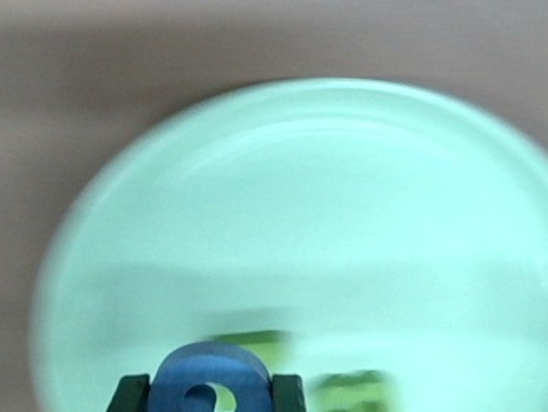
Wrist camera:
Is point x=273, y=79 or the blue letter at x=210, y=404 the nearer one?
The blue letter at x=210, y=404

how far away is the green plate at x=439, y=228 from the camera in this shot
Around 227 mm

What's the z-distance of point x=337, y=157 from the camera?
Around 217 mm

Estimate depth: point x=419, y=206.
Around 224 mm

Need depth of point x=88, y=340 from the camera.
Around 226 mm

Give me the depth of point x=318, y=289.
Around 233 mm

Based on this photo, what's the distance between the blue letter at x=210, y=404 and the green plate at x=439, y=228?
Around 115 mm

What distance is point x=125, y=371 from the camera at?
Around 237 mm

